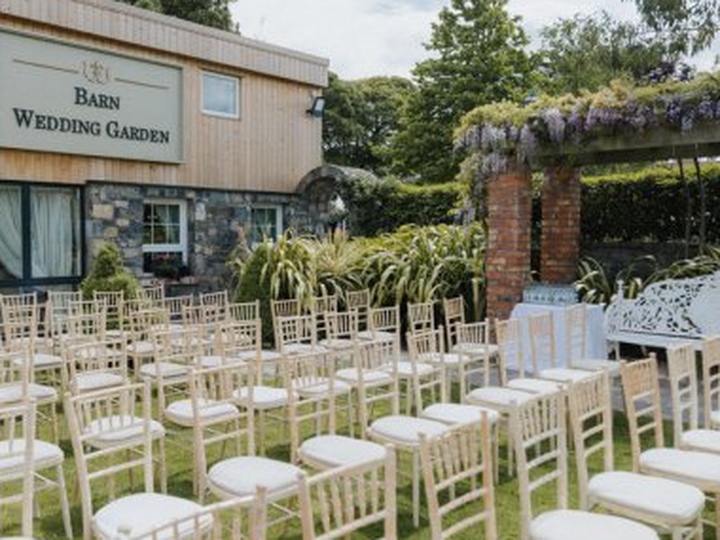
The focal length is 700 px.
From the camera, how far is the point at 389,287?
939cm

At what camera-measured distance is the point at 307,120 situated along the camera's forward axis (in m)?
12.7

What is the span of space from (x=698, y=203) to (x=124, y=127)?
7566mm

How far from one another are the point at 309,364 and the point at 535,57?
19.8m

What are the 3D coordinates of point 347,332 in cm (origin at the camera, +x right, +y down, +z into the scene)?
(-15, 69, 779)

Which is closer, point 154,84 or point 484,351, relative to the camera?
point 484,351

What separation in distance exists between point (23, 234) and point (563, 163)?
674 centimetres

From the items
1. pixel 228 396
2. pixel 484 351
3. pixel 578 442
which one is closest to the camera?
pixel 578 442

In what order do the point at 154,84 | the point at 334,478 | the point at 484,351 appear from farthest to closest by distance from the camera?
the point at 154,84, the point at 484,351, the point at 334,478

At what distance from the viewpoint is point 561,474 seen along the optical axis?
3.00 meters

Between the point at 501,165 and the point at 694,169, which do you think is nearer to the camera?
the point at 501,165

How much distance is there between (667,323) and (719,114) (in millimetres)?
1941

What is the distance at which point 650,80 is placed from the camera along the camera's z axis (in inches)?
290

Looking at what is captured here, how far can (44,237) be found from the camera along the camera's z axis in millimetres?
9027

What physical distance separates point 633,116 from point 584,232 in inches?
124

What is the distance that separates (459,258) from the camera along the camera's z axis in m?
9.11

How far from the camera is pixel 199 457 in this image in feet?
10.9

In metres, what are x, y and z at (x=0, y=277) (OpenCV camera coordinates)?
(-4.63, 0.10, 8.58)

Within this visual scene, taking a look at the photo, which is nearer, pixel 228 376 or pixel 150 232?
pixel 228 376

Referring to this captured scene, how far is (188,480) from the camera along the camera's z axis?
14.0 feet

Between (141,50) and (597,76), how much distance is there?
35.4ft

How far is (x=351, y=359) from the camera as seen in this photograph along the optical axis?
6.98 metres

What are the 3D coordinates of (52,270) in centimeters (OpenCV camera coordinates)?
(-418, 0, 911)
